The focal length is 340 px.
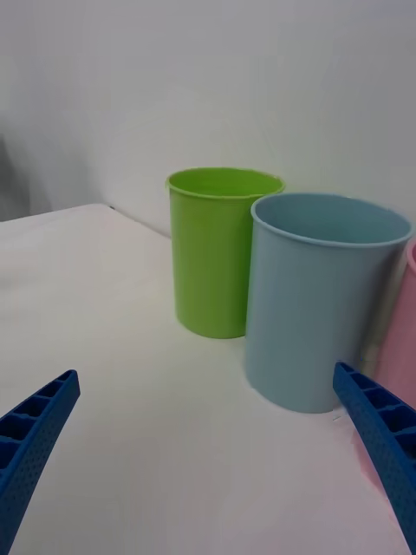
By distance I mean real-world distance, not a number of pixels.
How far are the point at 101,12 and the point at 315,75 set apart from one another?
0.559 meters

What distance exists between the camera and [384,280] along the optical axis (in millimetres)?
319

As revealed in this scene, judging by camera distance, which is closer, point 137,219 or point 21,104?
point 137,219

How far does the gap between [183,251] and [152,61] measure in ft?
1.448

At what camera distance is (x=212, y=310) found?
494 mm

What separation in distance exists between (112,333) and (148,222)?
0.423 metres

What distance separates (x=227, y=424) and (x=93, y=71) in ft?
2.850

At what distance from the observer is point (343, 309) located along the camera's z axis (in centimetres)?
32.7

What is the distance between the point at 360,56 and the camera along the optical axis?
39.6 centimetres

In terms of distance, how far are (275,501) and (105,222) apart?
0.779m

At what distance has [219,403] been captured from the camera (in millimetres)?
409

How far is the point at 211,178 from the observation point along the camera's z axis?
52.5cm

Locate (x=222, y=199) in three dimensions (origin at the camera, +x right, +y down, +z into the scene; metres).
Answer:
(0.021, -0.096, 0.403)

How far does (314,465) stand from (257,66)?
1.733 ft

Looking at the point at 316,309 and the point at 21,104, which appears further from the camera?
the point at 21,104

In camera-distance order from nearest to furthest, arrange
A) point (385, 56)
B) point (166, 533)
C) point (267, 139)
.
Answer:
point (166, 533) → point (385, 56) → point (267, 139)

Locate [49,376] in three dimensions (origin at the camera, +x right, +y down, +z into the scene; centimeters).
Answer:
(-20.1, 12.6, 44.1)

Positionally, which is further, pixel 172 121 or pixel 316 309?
pixel 172 121

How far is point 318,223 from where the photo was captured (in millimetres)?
433

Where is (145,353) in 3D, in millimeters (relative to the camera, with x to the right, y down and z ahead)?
(-84, 104, 483)

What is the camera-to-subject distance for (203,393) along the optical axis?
424 mm

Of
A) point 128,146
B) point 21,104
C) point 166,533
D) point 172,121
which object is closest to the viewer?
point 166,533

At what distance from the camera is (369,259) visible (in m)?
0.298
